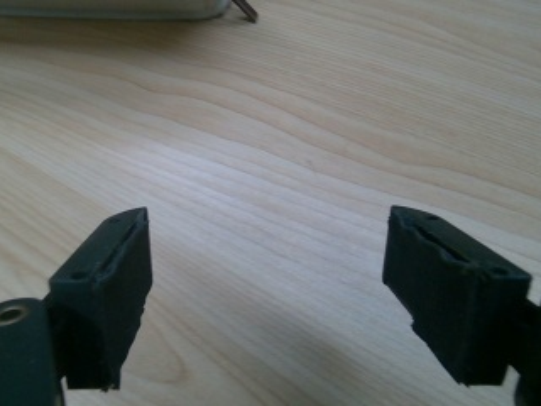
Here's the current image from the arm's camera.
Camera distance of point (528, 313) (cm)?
7.2 cm
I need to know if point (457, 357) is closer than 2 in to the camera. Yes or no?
no
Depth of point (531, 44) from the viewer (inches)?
8.8 in
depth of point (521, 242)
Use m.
0.155 m
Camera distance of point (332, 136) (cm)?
18.2 cm
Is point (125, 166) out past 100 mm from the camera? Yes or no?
yes
